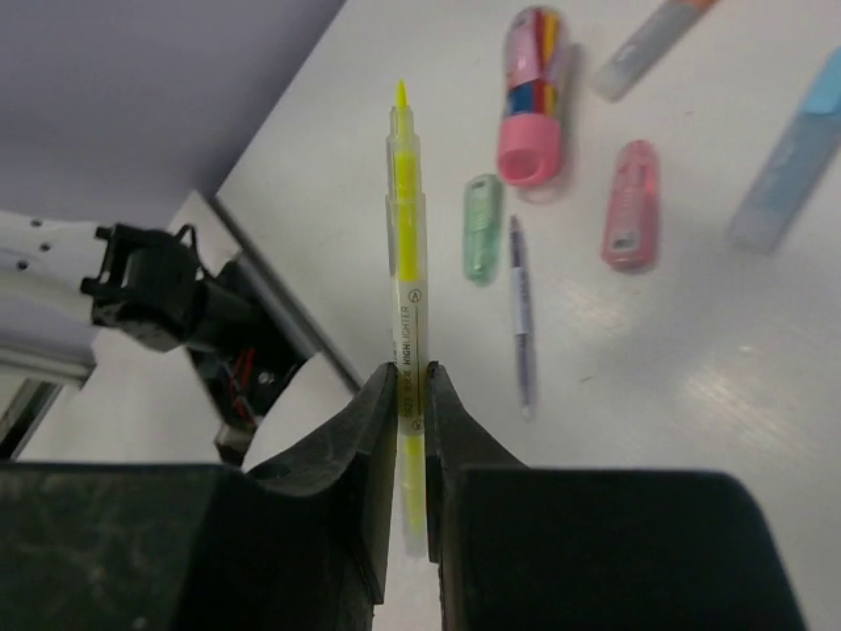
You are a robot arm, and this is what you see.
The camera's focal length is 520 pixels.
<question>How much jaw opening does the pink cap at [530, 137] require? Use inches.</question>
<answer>I'd estimate 1.7 inches.</answer>
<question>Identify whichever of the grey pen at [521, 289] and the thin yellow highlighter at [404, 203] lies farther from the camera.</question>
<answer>The grey pen is the farther one.</answer>
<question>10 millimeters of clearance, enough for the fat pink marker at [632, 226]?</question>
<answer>No</answer>
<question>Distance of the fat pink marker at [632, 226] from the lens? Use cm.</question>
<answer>It's about 30.1 centimeters away.</answer>
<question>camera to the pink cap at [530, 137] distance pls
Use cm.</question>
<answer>Roughly 33.9 centimeters from the viewpoint.</answer>
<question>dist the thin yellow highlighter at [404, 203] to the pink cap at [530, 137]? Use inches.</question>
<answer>It comes to 9.5 inches.</answer>
